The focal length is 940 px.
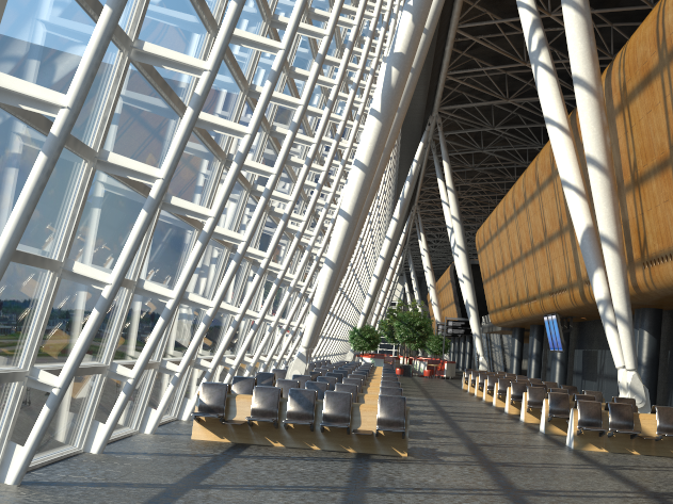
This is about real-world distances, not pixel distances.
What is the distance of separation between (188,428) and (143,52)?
25.9 ft

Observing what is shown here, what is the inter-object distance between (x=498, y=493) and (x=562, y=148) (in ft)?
48.0

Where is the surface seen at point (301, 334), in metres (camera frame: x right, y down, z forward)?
(-1.14, 2.67, 30.41)

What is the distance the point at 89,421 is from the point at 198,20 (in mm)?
5092

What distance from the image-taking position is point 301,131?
21.4 m

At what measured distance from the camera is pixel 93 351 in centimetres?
1106

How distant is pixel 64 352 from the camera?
10053mm

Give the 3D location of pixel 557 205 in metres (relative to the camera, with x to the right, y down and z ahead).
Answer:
(6.42, -1.32, 28.23)

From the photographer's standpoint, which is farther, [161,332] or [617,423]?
[617,423]

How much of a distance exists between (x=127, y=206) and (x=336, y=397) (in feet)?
16.0

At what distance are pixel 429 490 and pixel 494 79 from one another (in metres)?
47.3

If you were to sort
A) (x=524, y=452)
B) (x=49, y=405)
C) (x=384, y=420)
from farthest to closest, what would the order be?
(x=524, y=452) > (x=384, y=420) > (x=49, y=405)

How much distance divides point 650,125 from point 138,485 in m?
13.0

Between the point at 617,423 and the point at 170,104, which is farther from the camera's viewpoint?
the point at 617,423

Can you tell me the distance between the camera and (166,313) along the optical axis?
11.6 meters

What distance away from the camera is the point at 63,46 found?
7858 mm

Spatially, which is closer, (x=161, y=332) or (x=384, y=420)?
(x=161, y=332)

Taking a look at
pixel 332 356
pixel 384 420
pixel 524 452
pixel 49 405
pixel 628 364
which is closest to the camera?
pixel 49 405

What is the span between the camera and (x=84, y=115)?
873 centimetres

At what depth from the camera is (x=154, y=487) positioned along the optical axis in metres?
9.32

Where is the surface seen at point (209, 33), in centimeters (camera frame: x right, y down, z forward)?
(-159, -271, 1196)

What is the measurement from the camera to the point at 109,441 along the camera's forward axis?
12720 mm

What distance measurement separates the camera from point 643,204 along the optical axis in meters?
19.8
